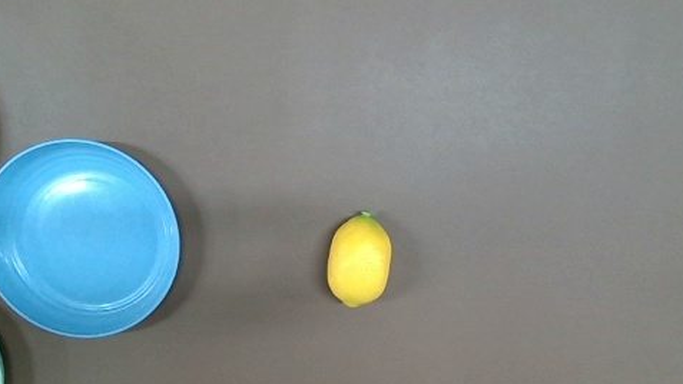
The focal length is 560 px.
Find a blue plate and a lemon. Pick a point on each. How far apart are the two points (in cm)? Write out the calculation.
Blue plate: at (79, 229), depth ≈ 55.5 cm
Lemon: at (362, 250), depth ≈ 51.3 cm
Offset across the image ≈ 28.6 cm
Depth offset = 55.5 − 51.3 = 4.2 cm
Distance = √(offset across the image² + depth offset²) = √(28.6² + 4.2²) = 28.9 cm
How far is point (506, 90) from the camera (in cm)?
54.9
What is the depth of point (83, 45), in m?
0.54
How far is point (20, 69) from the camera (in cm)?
54.2
